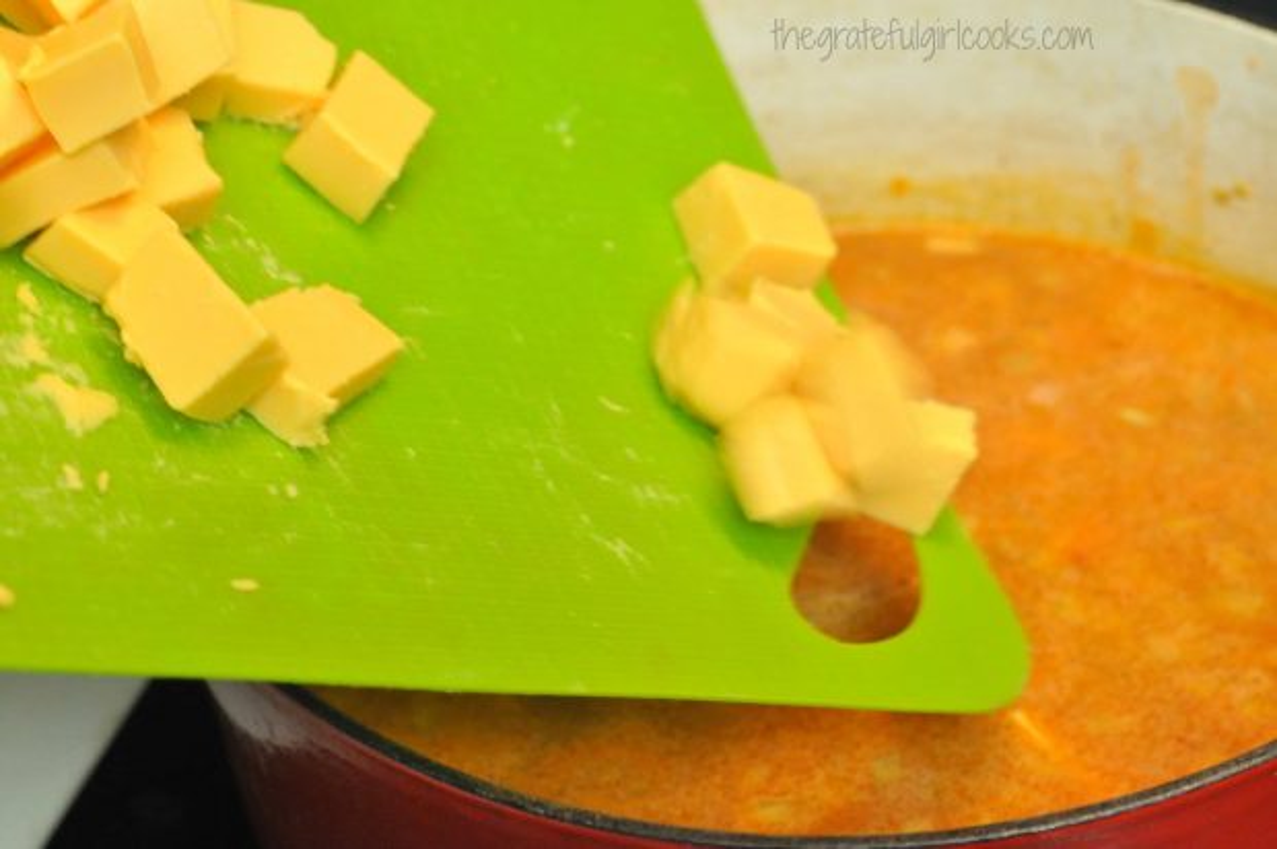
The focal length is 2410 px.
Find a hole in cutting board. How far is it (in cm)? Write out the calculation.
Location: (857, 582)
Endpoints: (796, 575), (917, 588)
Apparent span = sqrt((917 - 796)**2 + (588 - 575)**2) = 122 px
True span ~ 2.1 cm
Distance = focal length * true span / apparent span = 2410 * 2.1 / 122 = 41.5 cm
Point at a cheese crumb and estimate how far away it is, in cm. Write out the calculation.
Location: (77, 402)
Endpoints: (36, 382), (110, 419)
Apparent span = sqrt((110 - 36)**2 + (419 - 382)**2) = 83 px
True span ~ 1.2 cm
Distance = focal length * true span / apparent span = 2410 * 1.2 / 83 = 34.8 cm
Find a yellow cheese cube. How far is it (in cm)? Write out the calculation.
Location: (192, 330)
Endpoints: (134, 254), (246, 402)
Apparent span = sqrt((246 - 134)**2 + (402 - 254)**2) = 186 px
True span ~ 2.6 cm
Distance = focal length * true span / apparent span = 2410 * 2.6 / 186 = 33.7 cm
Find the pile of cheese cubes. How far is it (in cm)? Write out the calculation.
Location: (798, 369)
Endpoints: (682, 196), (909, 530)
Apparent span = sqrt((909 - 682)**2 + (530 - 196)**2) = 404 px
True span ~ 6.4 cm
Distance = focal length * true span / apparent span = 2410 * 6.4 / 404 = 38.2 cm
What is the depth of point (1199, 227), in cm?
50.0
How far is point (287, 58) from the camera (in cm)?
38.3
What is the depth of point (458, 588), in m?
0.355
